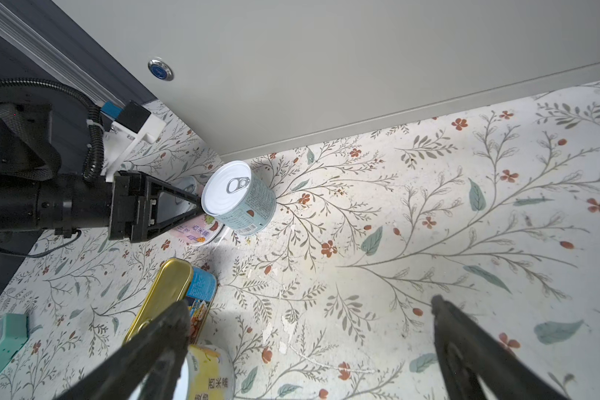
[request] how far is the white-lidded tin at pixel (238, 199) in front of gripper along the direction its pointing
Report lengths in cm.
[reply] 18.9 cm.
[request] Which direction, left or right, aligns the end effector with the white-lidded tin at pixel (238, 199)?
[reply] Left.
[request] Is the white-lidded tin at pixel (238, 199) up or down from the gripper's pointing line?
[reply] Down.
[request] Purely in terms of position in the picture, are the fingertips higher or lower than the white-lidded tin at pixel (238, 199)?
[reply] Lower.
